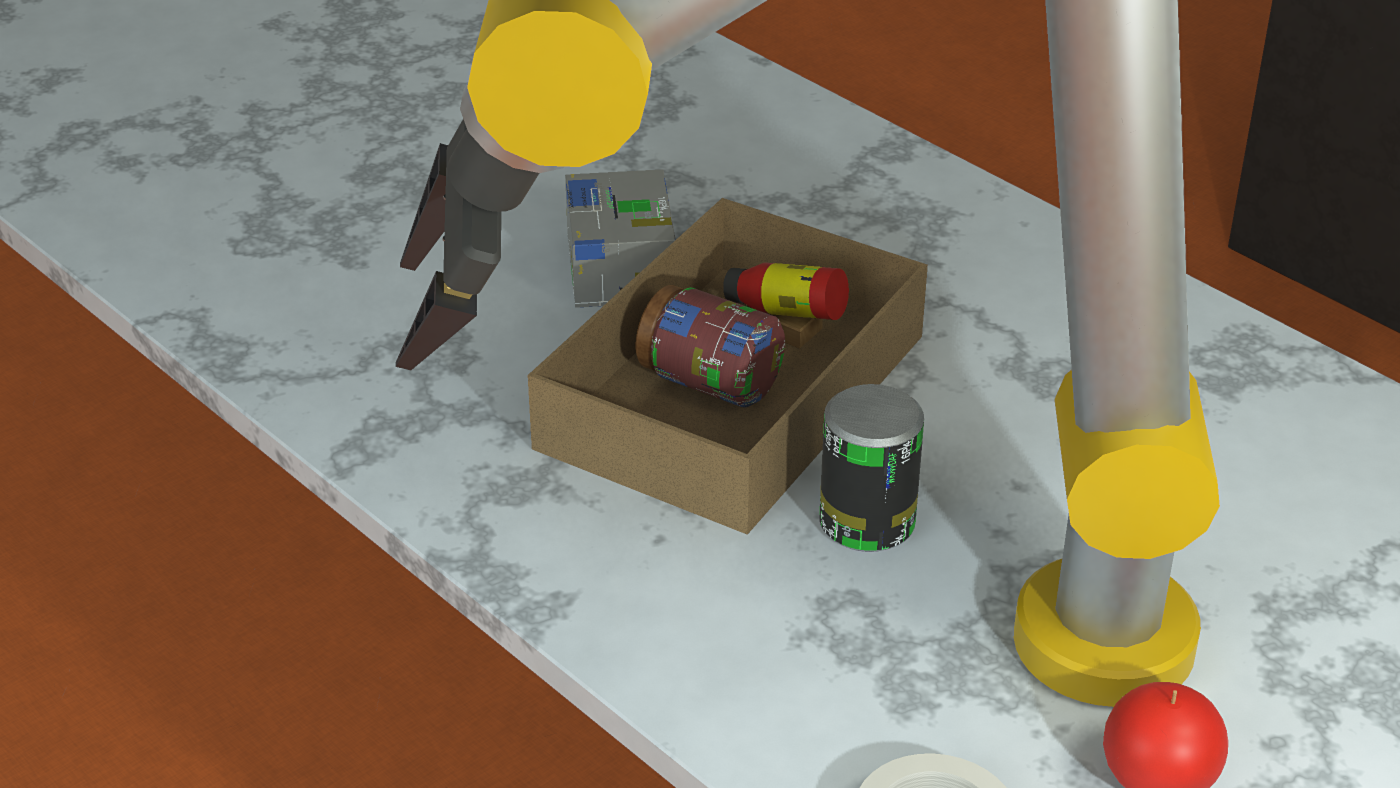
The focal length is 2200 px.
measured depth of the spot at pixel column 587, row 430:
1.72 metres
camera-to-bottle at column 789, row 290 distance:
1.83 metres
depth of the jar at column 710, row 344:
1.77 metres
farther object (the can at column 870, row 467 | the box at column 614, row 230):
The box
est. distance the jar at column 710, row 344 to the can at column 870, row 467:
0.21 metres
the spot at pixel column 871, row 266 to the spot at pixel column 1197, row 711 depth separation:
0.43 metres
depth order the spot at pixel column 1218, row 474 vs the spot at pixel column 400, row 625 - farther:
The spot at pixel column 400, row 625
